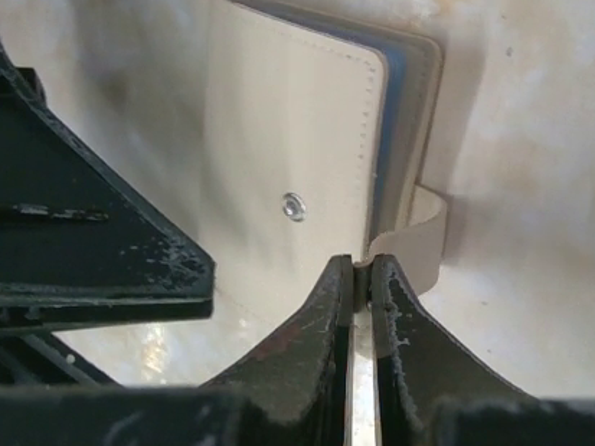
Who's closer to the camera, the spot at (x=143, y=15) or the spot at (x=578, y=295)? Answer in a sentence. The spot at (x=578, y=295) is in front.
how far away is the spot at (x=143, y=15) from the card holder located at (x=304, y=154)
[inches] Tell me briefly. Around 4.1 inches.
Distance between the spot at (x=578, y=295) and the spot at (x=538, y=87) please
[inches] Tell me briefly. 2.2 inches or so.
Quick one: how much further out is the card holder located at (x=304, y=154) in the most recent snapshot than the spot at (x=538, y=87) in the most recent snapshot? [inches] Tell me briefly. 1.1 inches farther.
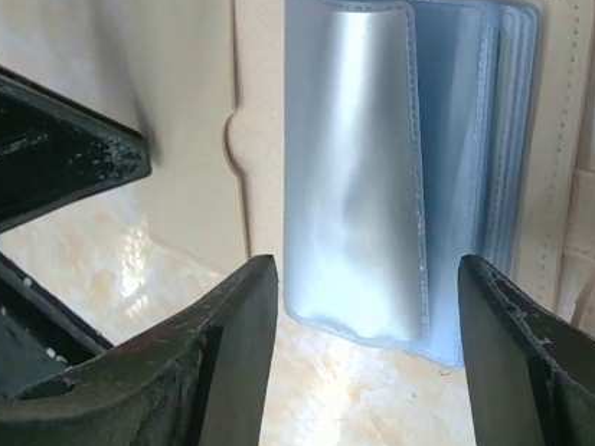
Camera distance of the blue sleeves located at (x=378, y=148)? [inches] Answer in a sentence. The depth is 5.9 inches.
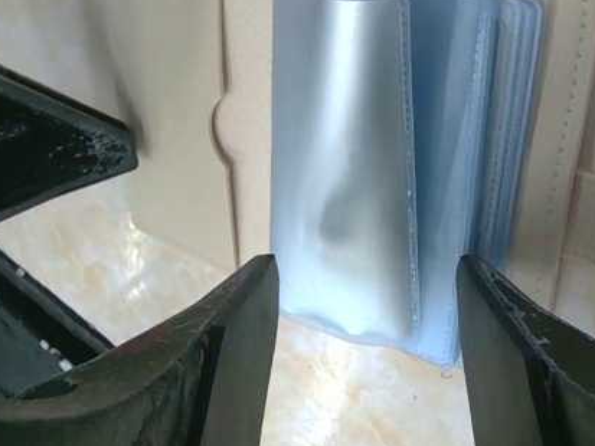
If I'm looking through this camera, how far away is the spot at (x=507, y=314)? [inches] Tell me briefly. Depth: 4.0 inches.
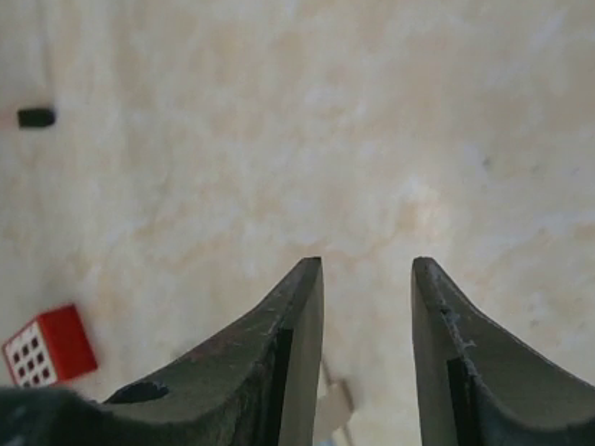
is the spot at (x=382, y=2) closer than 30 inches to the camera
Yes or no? yes
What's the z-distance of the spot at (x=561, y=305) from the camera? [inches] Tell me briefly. Approximately 11.5 inches.
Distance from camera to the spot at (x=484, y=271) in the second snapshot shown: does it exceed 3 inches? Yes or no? yes
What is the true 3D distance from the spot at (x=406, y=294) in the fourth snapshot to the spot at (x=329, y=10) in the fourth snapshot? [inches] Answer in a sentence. The distance is about 6.7 inches.
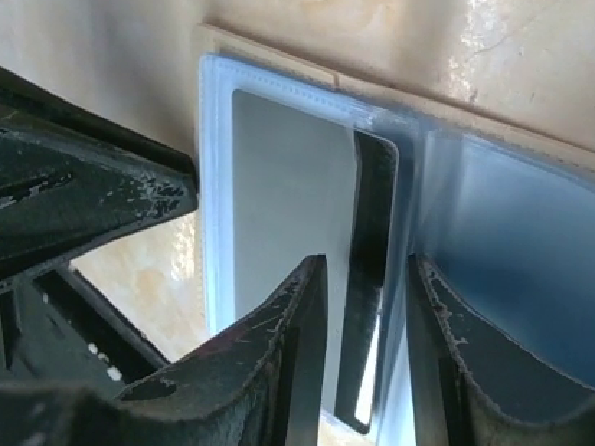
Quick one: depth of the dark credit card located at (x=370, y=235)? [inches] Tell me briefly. Looks like 5.9 inches.
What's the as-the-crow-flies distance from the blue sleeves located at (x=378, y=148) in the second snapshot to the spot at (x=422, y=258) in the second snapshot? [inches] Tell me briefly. 1.2 inches or so.
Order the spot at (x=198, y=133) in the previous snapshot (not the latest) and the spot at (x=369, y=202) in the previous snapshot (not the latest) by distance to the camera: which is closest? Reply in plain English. The spot at (x=369, y=202) in the previous snapshot (not the latest), by the look of it.
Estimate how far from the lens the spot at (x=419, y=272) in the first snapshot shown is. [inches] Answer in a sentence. Its depth is about 6.6 inches.
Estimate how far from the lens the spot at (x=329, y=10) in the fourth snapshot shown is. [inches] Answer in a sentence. I'd say 14.0 inches.
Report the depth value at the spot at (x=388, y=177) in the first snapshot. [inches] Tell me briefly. About 6.4 inches from the camera.
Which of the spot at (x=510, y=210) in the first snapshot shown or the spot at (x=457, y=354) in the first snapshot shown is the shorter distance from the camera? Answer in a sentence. The spot at (x=457, y=354) in the first snapshot shown is in front.
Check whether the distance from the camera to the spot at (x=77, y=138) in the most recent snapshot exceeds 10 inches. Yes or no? no
